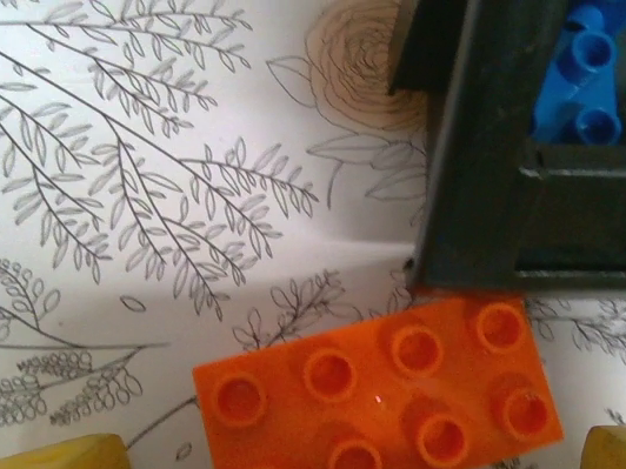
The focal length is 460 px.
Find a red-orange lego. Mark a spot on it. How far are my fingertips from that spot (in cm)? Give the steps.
Where the fingertips would meet: at (353, 450), depth ≈ 9.4 cm
Red-orange lego: at (345, 417), depth ≈ 8.2 cm
Ahead = object depth - fingertip depth = 8.2 - 9.4 = -1.2 cm
Right of the fingertips ≈ -0.2 cm
Down from the fingertips ≈ -1.0 cm
Total distance = √(ahead² + right² + down²) = √((-1.2)² + (-0.2)² + (-1.0)²) = 1.6 cm
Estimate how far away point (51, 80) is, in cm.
10.7
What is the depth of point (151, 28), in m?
0.11
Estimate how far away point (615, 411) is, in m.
0.11
